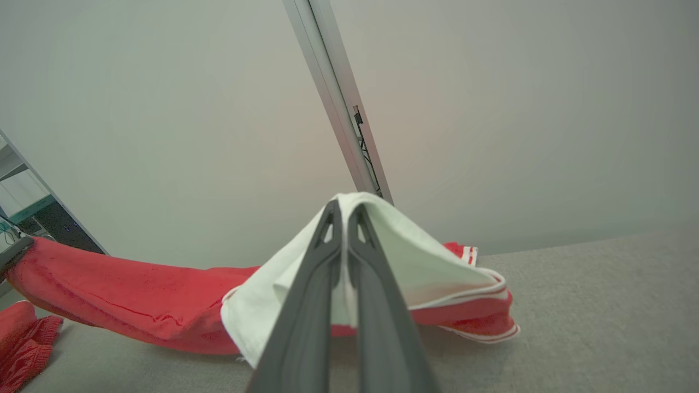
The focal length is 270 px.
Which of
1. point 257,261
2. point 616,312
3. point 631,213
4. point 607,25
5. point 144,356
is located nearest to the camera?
point 616,312

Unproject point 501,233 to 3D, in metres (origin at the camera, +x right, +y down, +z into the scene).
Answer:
(0.320, 0.086, 0.551)

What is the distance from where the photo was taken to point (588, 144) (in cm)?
43.0

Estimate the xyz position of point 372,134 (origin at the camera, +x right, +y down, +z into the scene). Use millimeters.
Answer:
(46, -111, 500)

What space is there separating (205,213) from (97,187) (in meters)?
0.362

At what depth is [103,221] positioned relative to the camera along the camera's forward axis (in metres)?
0.823

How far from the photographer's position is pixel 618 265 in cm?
22.9

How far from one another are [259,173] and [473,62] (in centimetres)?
46.2

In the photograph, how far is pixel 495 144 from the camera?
46.2 cm

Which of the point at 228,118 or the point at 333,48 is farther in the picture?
the point at 228,118

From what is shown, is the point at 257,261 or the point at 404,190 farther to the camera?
the point at 257,261

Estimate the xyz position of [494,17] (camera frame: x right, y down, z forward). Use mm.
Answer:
(210, -252, 373)

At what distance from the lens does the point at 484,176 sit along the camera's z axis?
0.497 metres

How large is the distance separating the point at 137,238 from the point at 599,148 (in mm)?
1177

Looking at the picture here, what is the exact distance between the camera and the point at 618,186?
0.451m

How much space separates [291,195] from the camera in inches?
23.75

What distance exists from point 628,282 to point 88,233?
51.17 inches

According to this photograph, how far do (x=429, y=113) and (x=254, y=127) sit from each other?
0.339 metres

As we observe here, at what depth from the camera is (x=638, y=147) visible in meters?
0.414

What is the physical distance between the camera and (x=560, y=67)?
0.385 m

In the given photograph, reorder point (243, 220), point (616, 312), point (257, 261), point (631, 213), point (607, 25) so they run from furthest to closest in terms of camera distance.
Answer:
1. point (257, 261)
2. point (243, 220)
3. point (631, 213)
4. point (607, 25)
5. point (616, 312)

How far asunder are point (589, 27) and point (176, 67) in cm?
69.3
